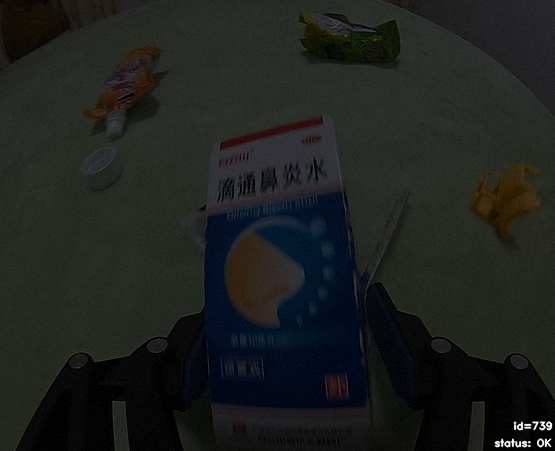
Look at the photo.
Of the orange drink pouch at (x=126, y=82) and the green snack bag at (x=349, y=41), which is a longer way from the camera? the green snack bag
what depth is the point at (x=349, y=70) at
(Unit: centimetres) 28.7 centimeters
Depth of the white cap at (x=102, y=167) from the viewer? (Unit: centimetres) 18.1 centimeters
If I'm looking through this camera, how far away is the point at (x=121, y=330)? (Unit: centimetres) 12.3 centimeters
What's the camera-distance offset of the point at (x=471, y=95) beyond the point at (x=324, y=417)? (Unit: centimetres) 18.6 centimeters
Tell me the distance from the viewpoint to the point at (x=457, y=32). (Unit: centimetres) 135.1 centimeters
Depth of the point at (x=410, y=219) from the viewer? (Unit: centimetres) 15.2 centimeters
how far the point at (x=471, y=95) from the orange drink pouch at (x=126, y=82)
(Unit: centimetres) 38.1 centimeters
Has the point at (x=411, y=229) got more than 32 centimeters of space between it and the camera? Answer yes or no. no
